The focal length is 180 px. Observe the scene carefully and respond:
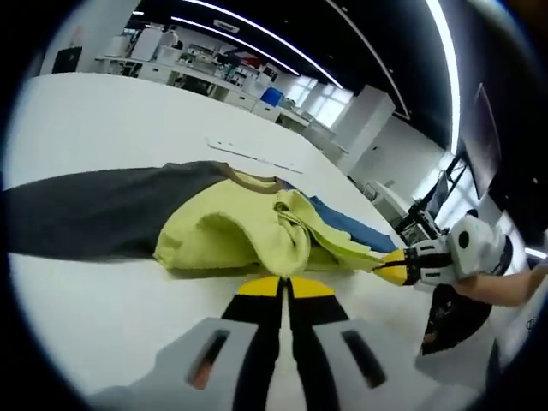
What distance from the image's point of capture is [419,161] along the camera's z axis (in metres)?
3.78

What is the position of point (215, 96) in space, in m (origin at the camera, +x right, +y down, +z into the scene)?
(-1.016, -1.581, 2.279)

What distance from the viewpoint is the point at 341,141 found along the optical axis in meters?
4.29

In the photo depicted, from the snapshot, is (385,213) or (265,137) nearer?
(265,137)

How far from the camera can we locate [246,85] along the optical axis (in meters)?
2.12

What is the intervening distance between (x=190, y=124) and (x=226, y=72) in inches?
229.57

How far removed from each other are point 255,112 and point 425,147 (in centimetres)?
452.5

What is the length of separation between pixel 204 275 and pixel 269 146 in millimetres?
495

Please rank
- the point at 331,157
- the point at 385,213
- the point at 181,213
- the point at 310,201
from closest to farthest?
the point at 181,213
the point at 310,201
the point at 385,213
the point at 331,157

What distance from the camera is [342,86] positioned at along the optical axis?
16.310ft

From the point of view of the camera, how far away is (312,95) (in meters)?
5.72

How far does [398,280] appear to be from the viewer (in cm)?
18.4

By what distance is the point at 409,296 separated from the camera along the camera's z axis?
327 millimetres

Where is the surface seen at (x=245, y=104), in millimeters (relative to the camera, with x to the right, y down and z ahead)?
(-483, -1248, 2092)

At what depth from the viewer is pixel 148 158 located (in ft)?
0.73

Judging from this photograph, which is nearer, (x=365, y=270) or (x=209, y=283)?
(x=209, y=283)

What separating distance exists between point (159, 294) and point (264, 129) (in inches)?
29.56
